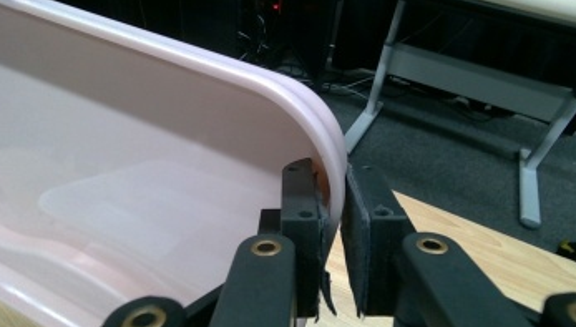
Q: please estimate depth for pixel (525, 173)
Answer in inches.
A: 60.4 in
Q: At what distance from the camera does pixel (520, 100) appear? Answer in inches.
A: 58.6 in
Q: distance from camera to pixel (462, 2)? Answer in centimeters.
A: 87.8 cm
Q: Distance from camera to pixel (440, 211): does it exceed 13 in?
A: yes
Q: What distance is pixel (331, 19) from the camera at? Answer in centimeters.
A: 172.6 cm
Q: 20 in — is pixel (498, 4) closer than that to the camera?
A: no
